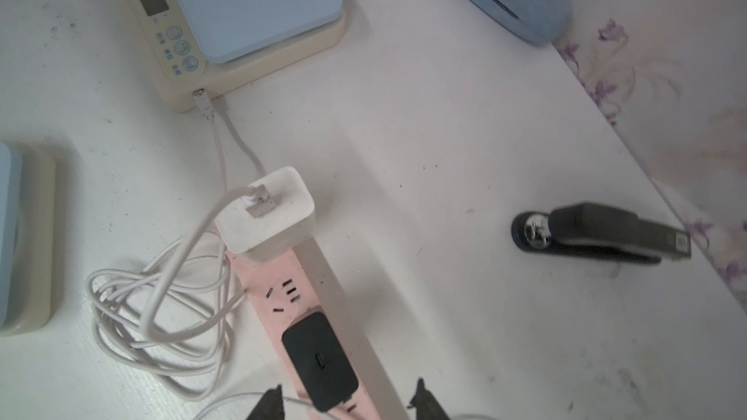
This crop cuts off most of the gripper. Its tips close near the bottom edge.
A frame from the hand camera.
In the left-right direction, the black charger @ 318,357 is displaced from the claw by 0.6 inches to the left.
For alignment with the black stapler @ 602,235, the direction of travel is right.
In the gripper's forward direction, the gap from the tips to the black charger @ 318,357 measures 2.1 inches.
